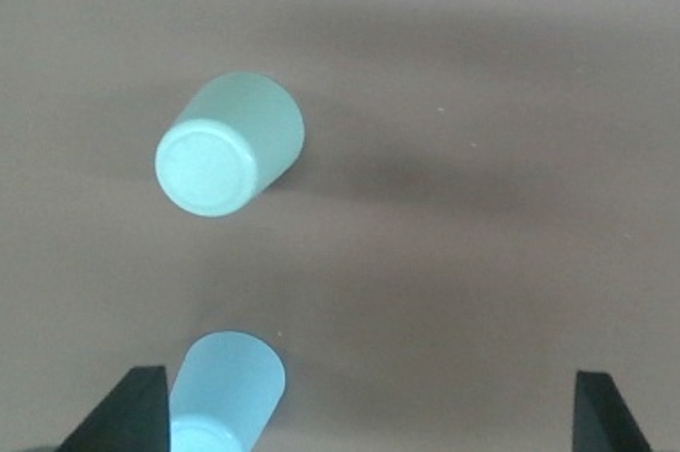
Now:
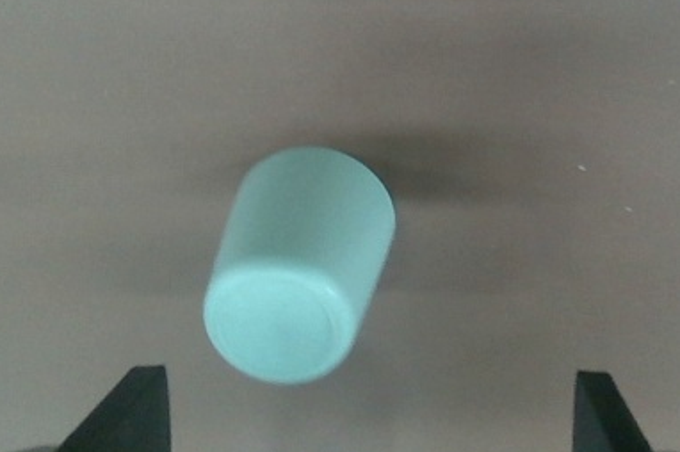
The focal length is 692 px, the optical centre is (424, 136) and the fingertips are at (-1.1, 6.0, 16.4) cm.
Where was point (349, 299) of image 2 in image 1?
[260, 169]
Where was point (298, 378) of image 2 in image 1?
[209, 212]
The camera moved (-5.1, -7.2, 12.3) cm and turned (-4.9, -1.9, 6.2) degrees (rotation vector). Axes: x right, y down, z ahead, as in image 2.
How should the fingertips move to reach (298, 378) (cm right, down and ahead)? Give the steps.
Same point in image 1: (209, 212)
Lens distortion: small
Without the rotation = (209, 212) rotated by (4.9, 1.9, -6.2) degrees = (241, 173)
Parallax in y = 173 − 378 = -205 px
Pixels from centre = 173 − 136 = 37 px
Depth = (focal length × move down − pixels from centre × move ahead) ÷ parallax = (692 × (-7.2) − 37 × 12.3) ÷ (-205) = (-4982.4 − 455.1) ÷ (-205) = -5437.5 ÷ (-205) = 26.5 cm
Right of the camera = (x − centre x) × depth ÷ focal length = (298 − 424) × 26.5 ÷ 692 = -4.8 cm
Down from the camera = (y − centre y) × depth ÷ focal length = (378 − 136) × 26.5 ÷ 692 = 9.3 cm
Offset = (right, down, depth) − fingertips = (-4.8, 9.3, 26.5) − (-1.1, 6.0, 16.4) = (-3.7, 3.3, 10.1) cm
Between the fingers? no
